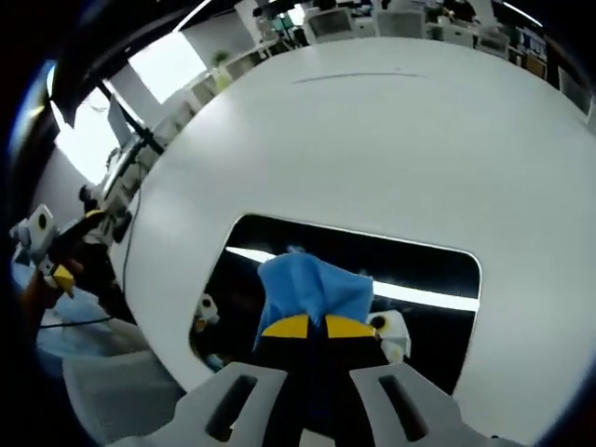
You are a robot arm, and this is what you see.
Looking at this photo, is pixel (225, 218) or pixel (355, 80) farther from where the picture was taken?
It would be pixel (355, 80).
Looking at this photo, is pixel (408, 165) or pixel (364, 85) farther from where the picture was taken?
It would be pixel (364, 85).
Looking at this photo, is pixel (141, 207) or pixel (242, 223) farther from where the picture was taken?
It would be pixel (141, 207).
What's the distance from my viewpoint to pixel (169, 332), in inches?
About 6.6 in.
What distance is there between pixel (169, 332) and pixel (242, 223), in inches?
I get 6.5 in.
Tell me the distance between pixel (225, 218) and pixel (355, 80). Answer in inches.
I get 13.6 in.
